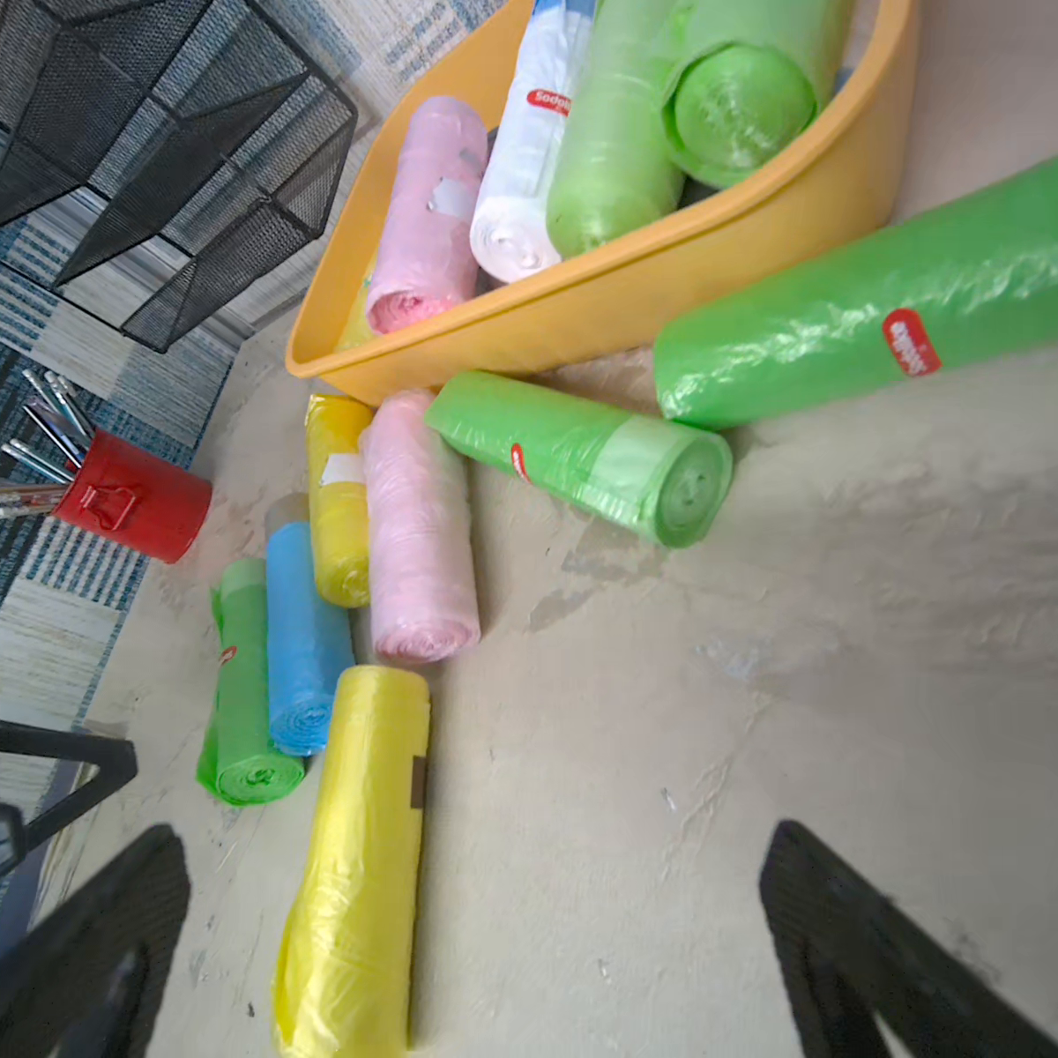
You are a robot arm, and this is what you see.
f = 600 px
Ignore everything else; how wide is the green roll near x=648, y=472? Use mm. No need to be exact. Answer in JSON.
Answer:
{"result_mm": 39}
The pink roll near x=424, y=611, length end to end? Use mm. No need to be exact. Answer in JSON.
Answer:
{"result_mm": 140}
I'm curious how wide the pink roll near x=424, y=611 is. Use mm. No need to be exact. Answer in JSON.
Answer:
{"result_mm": 50}
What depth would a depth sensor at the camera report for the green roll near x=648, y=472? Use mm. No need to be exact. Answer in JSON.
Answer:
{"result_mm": 208}
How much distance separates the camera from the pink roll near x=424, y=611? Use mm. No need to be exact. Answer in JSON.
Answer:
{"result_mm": 264}
